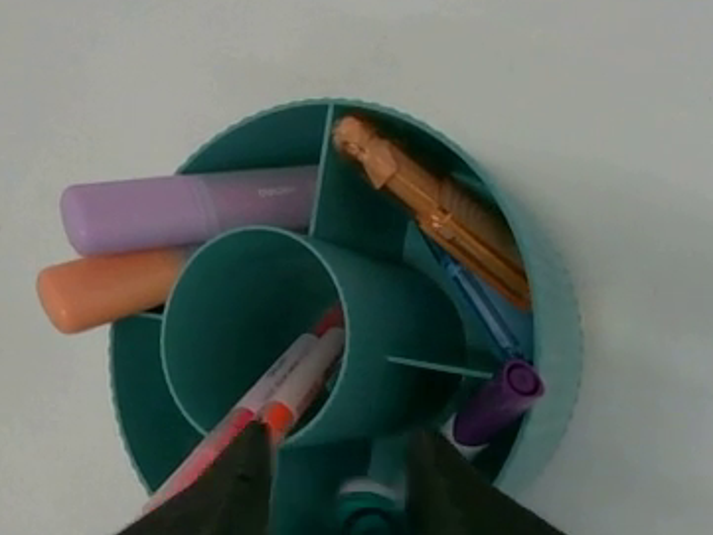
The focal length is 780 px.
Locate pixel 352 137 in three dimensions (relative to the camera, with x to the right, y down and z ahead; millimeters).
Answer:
(-1, -38, 235)

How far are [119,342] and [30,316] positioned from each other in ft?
0.58

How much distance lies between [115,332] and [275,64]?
0.530ft

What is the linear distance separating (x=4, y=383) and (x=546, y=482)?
0.29 m

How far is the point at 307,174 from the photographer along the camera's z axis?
0.27 meters

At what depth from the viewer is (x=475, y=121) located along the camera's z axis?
12.61 inches

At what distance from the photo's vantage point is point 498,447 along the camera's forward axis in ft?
0.69

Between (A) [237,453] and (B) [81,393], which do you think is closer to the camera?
(A) [237,453]

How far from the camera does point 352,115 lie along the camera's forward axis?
238 millimetres

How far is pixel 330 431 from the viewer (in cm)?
21.3

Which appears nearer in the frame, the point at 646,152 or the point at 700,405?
the point at 700,405

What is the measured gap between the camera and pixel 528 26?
31.6cm

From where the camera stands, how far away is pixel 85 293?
24.1 cm

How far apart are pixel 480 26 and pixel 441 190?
119 mm

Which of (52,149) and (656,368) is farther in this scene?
(52,149)

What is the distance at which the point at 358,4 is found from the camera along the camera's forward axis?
353mm

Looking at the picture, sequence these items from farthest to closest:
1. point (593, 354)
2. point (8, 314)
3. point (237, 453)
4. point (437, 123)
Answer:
1. point (8, 314)
2. point (437, 123)
3. point (593, 354)
4. point (237, 453)

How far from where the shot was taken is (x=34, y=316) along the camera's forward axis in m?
0.41

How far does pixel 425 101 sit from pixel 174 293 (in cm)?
15.4

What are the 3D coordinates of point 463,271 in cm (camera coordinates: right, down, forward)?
(3.5, 0.2, 25.5)

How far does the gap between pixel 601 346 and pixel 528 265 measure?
0.10 m

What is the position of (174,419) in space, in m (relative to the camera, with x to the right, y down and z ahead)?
(-0.067, 0.056, 0.281)

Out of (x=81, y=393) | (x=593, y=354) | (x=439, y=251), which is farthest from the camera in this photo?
(x=81, y=393)
